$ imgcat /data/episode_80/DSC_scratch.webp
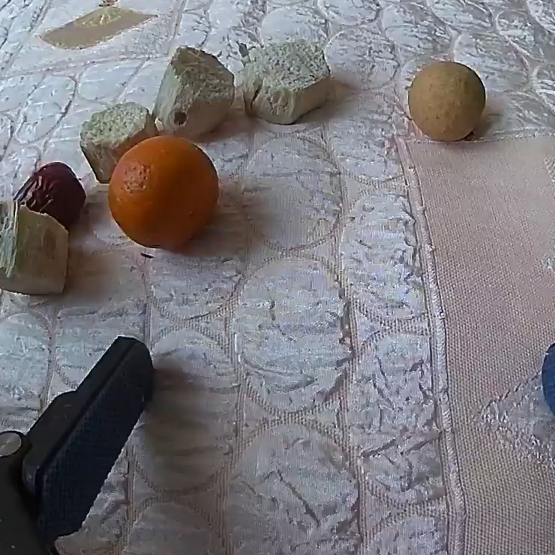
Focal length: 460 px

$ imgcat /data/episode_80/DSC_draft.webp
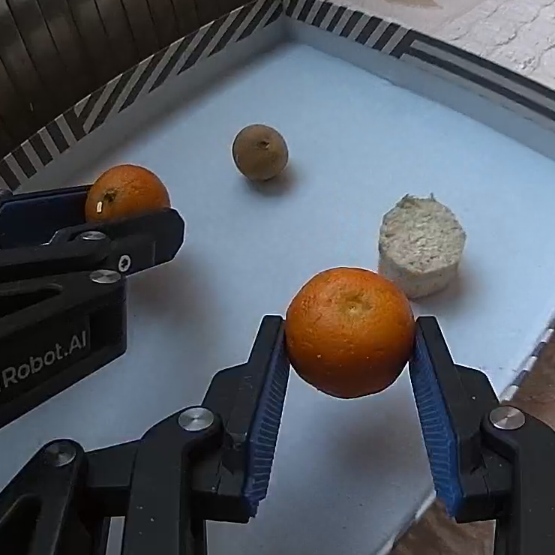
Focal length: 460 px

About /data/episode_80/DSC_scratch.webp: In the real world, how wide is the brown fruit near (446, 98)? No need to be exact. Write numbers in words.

three centimetres

